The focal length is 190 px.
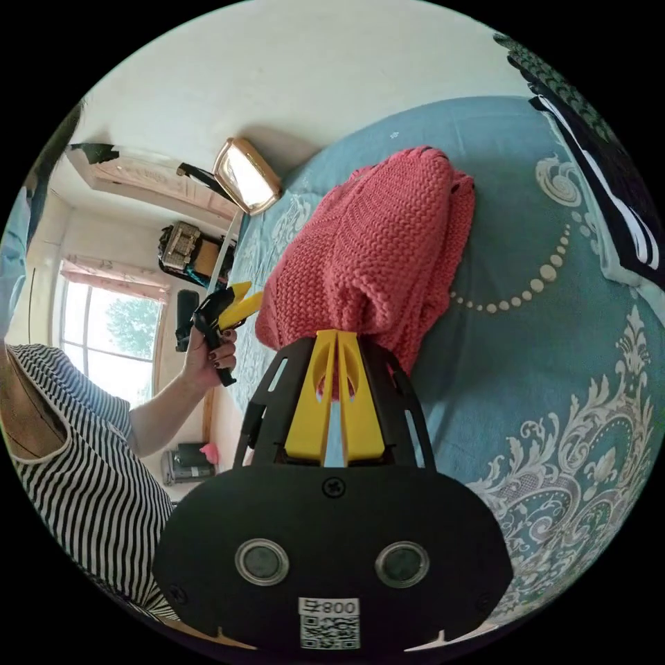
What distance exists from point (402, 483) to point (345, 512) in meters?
0.018

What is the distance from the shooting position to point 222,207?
140.7 centimetres

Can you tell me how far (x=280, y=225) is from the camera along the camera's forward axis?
618mm

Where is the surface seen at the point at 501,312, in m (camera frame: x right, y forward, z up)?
(0.175, 0.161, 0.029)

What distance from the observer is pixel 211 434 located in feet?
10.346

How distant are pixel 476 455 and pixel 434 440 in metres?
0.053

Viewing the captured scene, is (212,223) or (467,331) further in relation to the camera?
(212,223)

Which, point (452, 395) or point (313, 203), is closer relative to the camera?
point (452, 395)

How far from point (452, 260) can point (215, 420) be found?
13.454 feet

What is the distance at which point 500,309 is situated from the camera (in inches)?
6.36

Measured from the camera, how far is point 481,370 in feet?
0.552

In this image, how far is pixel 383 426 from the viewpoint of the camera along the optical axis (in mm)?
67

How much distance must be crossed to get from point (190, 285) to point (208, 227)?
120.6 cm

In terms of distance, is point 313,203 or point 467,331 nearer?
point 467,331

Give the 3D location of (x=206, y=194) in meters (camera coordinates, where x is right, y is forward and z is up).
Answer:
(-1.137, 1.176, 1.257)

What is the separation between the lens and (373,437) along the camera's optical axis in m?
0.065

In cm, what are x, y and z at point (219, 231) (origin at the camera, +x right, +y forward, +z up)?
(-132.8, 175.9, 121.8)

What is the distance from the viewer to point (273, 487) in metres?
0.043

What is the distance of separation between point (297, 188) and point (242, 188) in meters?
0.427

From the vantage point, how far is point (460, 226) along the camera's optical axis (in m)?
0.182

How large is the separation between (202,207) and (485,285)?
2.346m

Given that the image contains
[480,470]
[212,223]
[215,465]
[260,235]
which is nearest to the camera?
[480,470]

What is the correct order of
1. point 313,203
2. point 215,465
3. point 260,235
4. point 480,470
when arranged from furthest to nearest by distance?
point 215,465 > point 260,235 > point 313,203 > point 480,470
